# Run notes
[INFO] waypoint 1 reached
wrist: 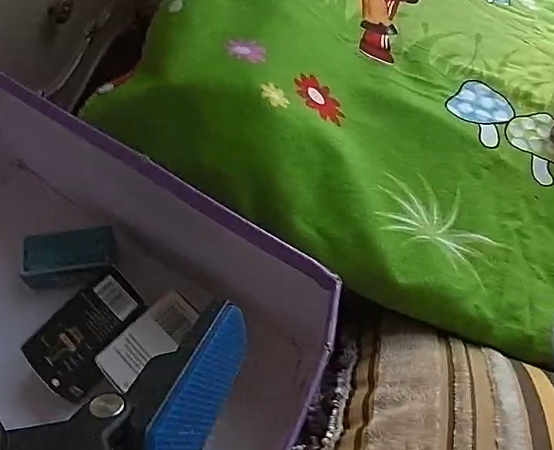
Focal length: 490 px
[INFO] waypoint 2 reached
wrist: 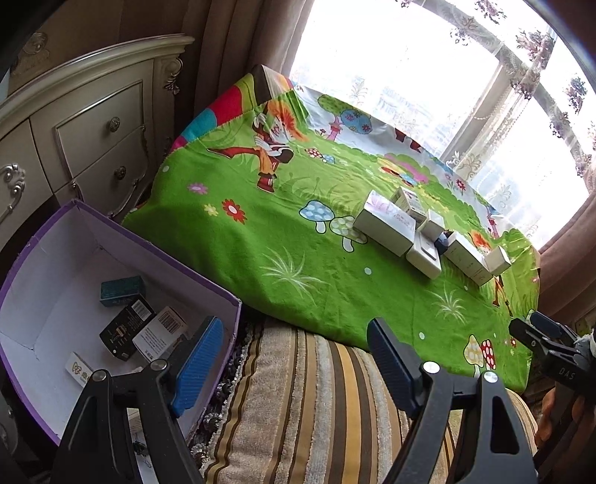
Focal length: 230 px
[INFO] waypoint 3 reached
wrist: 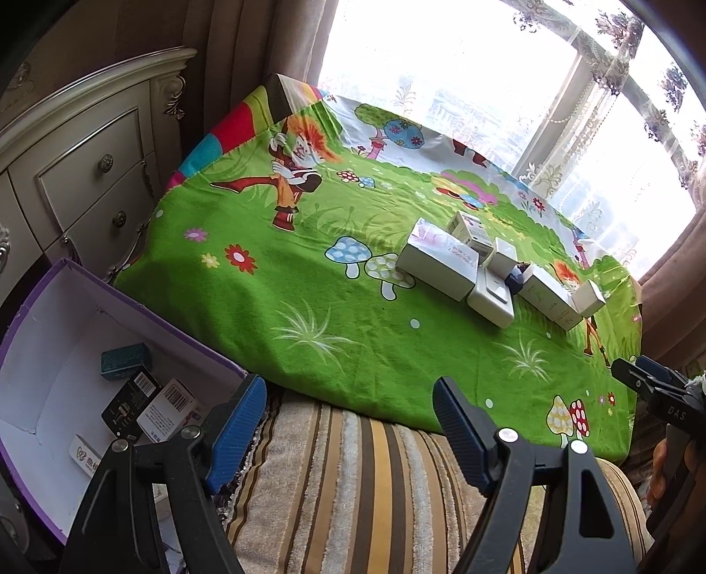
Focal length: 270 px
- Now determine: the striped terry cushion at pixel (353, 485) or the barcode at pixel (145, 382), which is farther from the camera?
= barcode
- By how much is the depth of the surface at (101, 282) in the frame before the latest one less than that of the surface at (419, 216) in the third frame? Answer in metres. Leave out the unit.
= 0.122
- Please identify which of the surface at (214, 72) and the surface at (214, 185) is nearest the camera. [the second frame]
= surface at (214, 185)
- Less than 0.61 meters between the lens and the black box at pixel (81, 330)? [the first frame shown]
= yep
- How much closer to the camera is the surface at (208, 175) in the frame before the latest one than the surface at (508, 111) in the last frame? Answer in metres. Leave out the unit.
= 0.219
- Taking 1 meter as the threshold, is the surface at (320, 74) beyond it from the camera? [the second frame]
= nope
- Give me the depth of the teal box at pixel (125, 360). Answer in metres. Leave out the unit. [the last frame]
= 0.231
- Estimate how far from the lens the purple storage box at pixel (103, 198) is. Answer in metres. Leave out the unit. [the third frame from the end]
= 0.317
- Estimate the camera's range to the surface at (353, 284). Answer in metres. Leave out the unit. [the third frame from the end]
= 0.235
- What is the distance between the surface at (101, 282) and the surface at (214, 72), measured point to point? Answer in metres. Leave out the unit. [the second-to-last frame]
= 0.475
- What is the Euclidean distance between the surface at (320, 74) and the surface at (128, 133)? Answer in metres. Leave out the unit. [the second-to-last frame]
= 0.541
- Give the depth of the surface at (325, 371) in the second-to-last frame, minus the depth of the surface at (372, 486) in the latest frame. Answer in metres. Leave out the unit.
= 0.033
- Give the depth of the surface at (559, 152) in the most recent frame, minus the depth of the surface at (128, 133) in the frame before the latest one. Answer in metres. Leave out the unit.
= 0.147
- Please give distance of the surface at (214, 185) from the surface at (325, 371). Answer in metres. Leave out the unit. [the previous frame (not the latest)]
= 0.229
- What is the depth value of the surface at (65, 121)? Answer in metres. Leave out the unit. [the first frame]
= 0.265
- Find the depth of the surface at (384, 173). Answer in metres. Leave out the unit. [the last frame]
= 0.446
